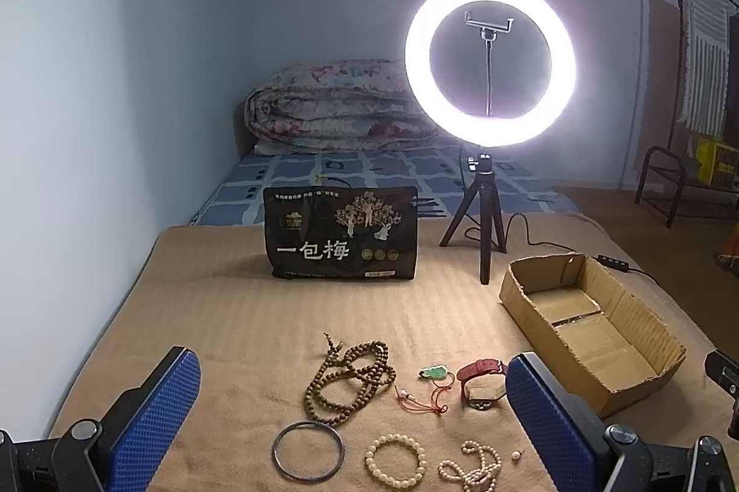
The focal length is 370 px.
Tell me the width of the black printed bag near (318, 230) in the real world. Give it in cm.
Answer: 14.1
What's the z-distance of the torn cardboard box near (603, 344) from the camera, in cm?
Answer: 41.4
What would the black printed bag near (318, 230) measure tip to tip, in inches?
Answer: 9.2
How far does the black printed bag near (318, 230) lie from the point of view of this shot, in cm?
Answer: 56.4
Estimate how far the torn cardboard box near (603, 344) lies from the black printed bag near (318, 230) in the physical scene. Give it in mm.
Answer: 455
